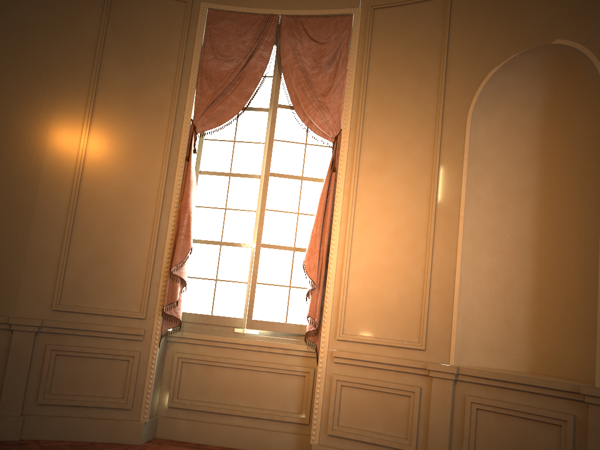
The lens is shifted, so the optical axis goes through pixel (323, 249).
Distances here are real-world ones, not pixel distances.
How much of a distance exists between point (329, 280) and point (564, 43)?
2.35 metres

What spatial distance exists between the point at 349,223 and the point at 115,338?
2084mm

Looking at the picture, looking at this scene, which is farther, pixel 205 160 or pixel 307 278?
pixel 205 160

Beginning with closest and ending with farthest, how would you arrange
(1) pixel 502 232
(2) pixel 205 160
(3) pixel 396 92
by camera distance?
(1) pixel 502 232 < (3) pixel 396 92 < (2) pixel 205 160

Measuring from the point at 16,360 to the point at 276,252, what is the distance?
2.12m

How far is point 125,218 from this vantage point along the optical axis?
4.27 metres

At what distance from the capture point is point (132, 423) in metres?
4.06

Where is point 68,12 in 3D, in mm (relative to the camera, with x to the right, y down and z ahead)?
(-2108, -1949, 4283)

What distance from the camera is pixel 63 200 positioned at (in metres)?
4.15

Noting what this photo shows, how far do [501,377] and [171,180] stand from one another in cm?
298

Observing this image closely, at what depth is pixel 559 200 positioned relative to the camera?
378 cm

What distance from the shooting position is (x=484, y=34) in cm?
390

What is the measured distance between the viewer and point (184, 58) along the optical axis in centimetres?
451

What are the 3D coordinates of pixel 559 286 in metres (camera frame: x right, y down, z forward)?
(1.67, 0.27, 3.67)

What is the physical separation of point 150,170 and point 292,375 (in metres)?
2.09

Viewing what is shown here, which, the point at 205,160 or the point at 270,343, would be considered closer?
the point at 270,343

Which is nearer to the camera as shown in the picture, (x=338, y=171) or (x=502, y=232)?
(x=502, y=232)

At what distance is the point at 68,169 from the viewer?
4182 mm

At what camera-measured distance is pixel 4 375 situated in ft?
12.8

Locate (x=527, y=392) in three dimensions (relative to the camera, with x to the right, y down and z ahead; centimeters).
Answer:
(128, 90, 327)

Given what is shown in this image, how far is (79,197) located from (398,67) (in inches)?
110

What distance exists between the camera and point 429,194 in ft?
12.9

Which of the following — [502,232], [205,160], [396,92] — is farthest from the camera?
[205,160]
